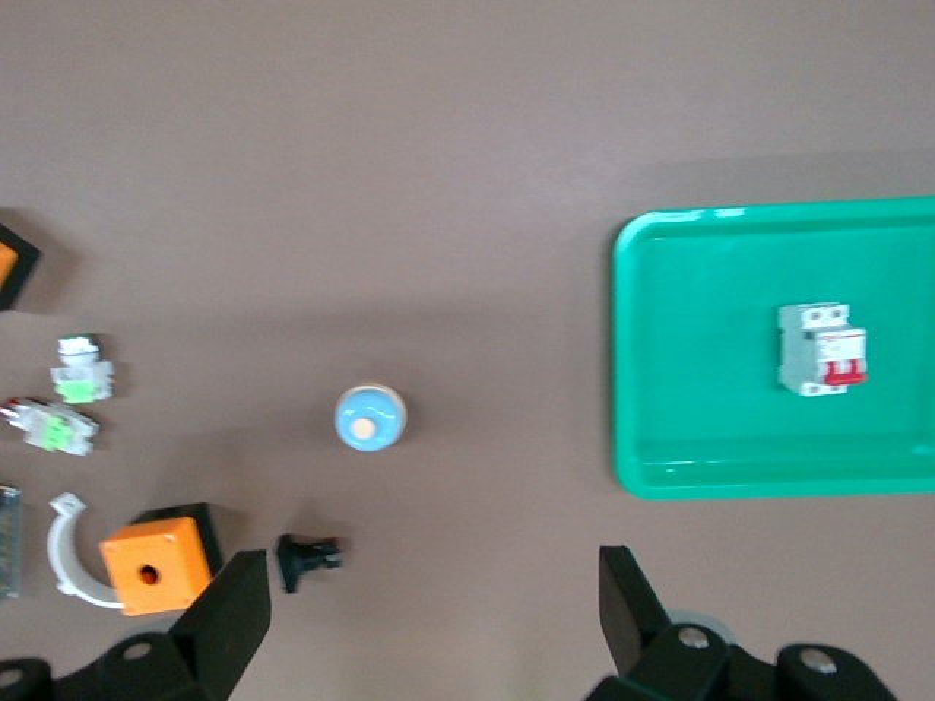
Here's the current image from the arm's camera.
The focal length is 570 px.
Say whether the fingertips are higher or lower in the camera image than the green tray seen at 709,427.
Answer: Lower
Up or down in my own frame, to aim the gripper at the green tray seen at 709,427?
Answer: Down
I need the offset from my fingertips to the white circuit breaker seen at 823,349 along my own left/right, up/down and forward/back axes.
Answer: Right by 29.9 cm; up by 2.8 cm; forward by 29.4 cm
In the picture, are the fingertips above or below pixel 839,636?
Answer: Above
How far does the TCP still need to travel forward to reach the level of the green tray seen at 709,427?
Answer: 37.0 cm
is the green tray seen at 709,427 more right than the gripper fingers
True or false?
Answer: True
